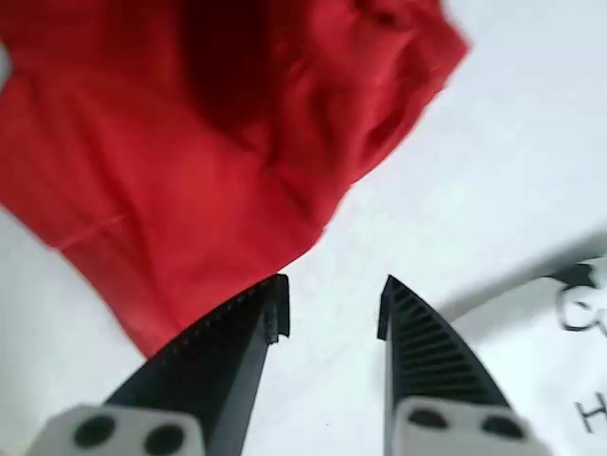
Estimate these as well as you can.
**Question:** Is the spot at (x=52, y=18) more remote from the camera than the spot at (x=323, y=415)?
[A] No
[B] Yes
**Answer:** A

**Question:** Find the depth of the spot at (x=491, y=170).
[A] 21.2 cm
[B] 55.2 cm
[C] 34.2 cm
**Answer:** A

**Question:** What's the spatial distance between the spot at (x=584, y=426) and the spot at (x=548, y=346)?
[A] 2.5 cm
[B] 5.1 cm
[C] 20.7 cm
[D] 10.3 cm
**Answer:** B

